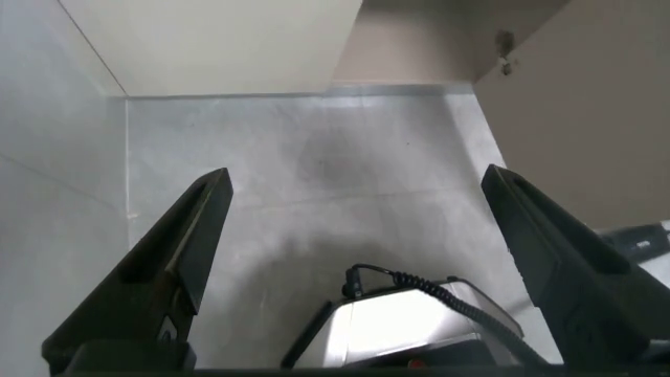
depth from camera for the spot at pixel column 284, row 169
Round it. Tell me briefly.
Depth: 79 centimeters.
distance from the spot at pixel column 426, row 214 to the spot at pixel column 68, row 238? Round it. Answer in a sentence.
The distance is about 72 centimeters.
how far is it the spot at pixel column 43, row 194 to the spot at pixel column 554, row 129
Round it. Tell me briefly.
Roughly 86 centimeters in a straight line.
Looking at this photo, would you say the spot at pixel column 482, row 135 is nearer to the camera than the spot at pixel column 43, row 194?
no
Relative to the camera, is the spot at pixel column 68, row 238 farther off than the spot at pixel column 554, row 129?
no
I want to know how far the spot at pixel column 554, row 170 is from the camera. Round it. Answer in a sentence.
It's roughly 70 centimeters from the lens.
what is distance between the spot at pixel column 554, row 170 and the spot at pixel column 482, row 135
Round it. Tell me briefly.
roughly 28 centimeters
Camera-to-spot at pixel column 426, row 214 range? Round it. Tell me briefly.
Depth: 86 centimeters.
